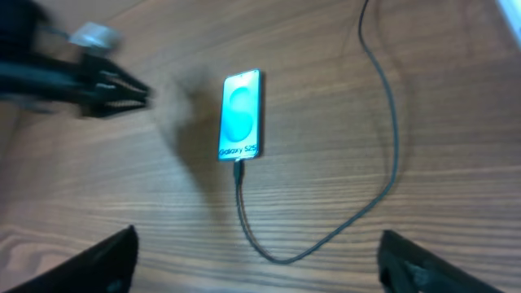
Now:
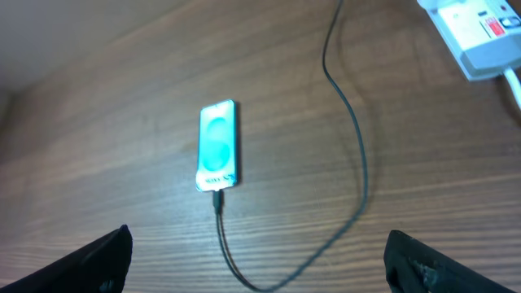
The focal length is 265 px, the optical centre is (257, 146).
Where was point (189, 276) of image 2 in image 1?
[207, 242]
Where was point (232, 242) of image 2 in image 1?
[251, 213]
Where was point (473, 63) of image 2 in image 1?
out of view
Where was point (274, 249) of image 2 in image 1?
[293, 223]
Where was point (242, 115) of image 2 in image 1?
[268, 85]
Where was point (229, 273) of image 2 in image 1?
[247, 242]
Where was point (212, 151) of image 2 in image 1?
[235, 122]
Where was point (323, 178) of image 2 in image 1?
[349, 155]
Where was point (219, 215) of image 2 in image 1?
[239, 186]
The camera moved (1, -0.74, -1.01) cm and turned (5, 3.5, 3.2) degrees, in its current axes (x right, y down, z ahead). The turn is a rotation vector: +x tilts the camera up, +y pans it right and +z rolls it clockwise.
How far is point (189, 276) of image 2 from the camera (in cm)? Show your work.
Same point in image 1: (207, 242)
Lens distortion: small
Corrected for the turn = (207, 242) rotated by (-5, -3.5, -3.2) degrees = (194, 274)
Disparity in x = 194 - 189 = 5 px, too small to triangulate
Depth by eye ≈ 36.5 cm
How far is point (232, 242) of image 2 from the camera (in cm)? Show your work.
Same point in image 1: (251, 213)
Lens distortion: small
Corrected for the turn = (251, 213) rotated by (-5, -3.5, -3.2) degrees = (239, 239)
Disparity in x = 239 - 232 = 7 px, too small to triangulate
Depth by eye ≈ 35.7 cm
